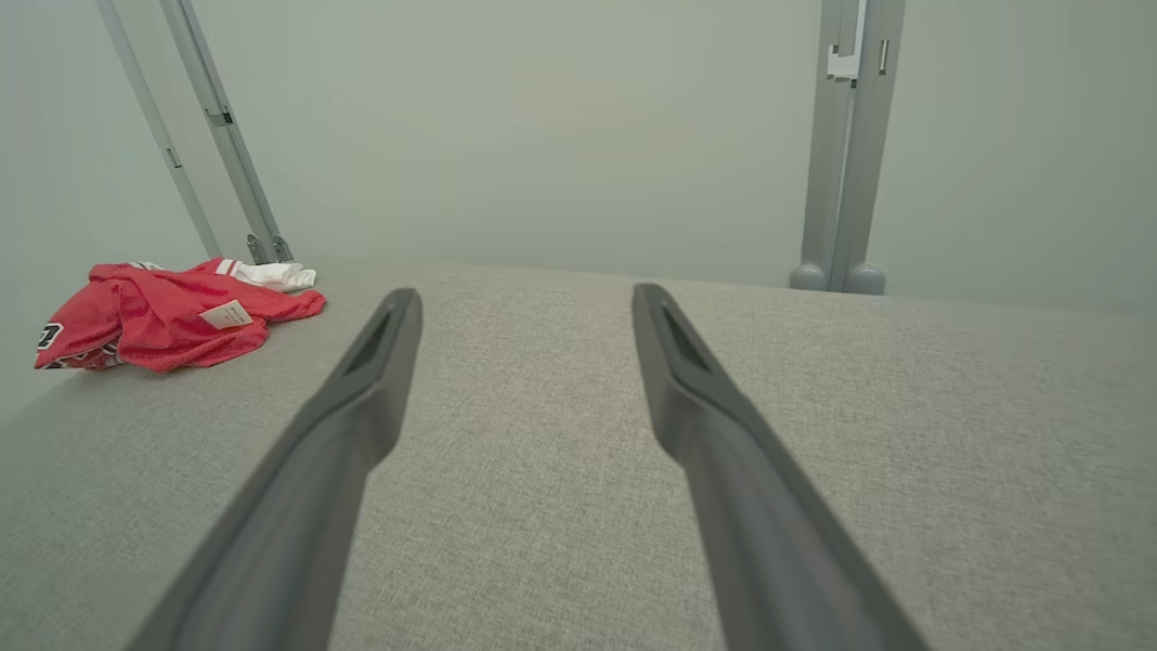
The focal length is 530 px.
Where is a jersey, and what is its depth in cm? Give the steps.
Location: (153, 320)
Edges: (50, 322), (320, 309)
Size in pixels = √((320 - 50)² + (322 - 309)²) = 270 px
Physical size ≈ 22.4 cm
Depth = focal length · physical size / size in pixels = 530 · 22.4 / 270 = 44.0 cm
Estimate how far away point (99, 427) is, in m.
0.39
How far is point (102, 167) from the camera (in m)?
0.81
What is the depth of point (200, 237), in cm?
98.5
